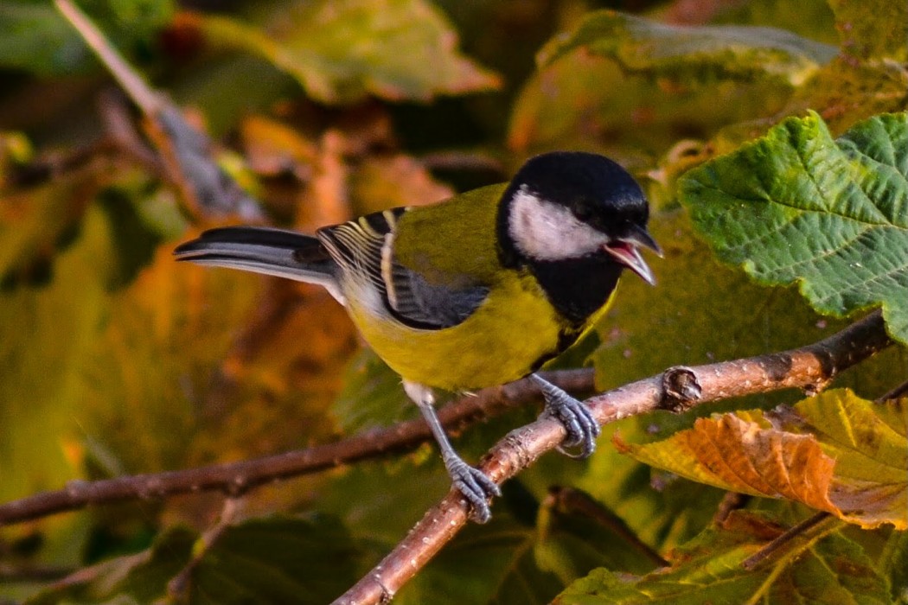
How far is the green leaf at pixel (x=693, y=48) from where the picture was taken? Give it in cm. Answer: 45.3
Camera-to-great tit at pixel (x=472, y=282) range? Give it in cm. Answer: 49.2
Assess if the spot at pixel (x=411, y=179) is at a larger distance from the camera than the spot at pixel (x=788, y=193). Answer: yes
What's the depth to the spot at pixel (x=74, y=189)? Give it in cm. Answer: 66.9
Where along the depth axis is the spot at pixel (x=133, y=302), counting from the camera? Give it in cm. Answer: 61.5
